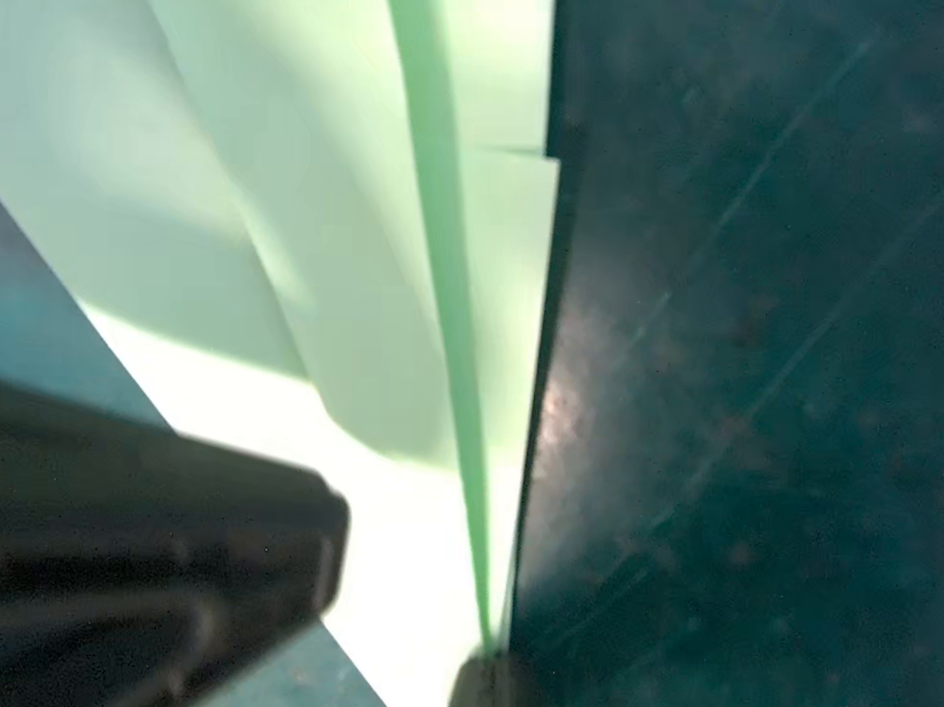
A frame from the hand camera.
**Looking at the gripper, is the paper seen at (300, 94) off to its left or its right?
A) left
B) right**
A) left

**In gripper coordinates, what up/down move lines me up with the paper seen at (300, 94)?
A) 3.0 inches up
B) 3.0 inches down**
A) 3.0 inches up

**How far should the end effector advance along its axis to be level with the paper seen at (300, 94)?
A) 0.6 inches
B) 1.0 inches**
B) 1.0 inches

